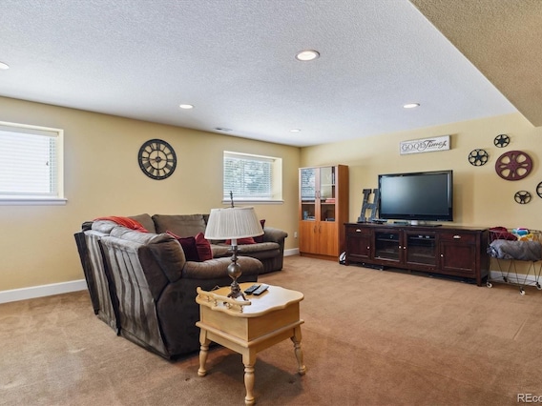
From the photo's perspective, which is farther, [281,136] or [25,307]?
[281,136]

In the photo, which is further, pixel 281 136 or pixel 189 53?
pixel 281 136

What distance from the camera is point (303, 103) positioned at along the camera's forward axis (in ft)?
13.0

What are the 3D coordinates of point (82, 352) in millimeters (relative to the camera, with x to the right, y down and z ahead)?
(-1398, 1110, 2464)

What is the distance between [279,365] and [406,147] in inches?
175

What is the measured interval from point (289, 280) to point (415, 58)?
3.10 metres

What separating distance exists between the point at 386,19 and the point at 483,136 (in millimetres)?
3437

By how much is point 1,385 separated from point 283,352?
5.85 ft

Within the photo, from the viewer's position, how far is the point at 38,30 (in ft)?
7.53

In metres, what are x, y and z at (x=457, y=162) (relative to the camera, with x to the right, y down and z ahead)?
(2.82, -0.61, 4.96)

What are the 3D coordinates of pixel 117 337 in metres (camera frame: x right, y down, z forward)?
(-1.25, 1.11, 2.71)

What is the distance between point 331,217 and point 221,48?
4.32m

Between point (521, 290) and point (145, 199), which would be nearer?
point (521, 290)

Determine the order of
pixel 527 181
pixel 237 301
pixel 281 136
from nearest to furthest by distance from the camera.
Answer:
pixel 237 301
pixel 527 181
pixel 281 136

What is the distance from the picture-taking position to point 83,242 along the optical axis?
324 centimetres

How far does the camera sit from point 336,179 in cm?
610

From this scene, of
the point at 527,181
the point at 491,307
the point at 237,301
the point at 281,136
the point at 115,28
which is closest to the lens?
the point at 237,301

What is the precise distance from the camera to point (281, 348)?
98.2 inches

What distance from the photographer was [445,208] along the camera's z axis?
4793 mm

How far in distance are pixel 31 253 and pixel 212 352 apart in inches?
113

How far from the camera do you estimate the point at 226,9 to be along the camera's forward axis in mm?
2036

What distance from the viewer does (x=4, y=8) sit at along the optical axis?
6.68 feet

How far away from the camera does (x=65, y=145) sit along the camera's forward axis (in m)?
4.16
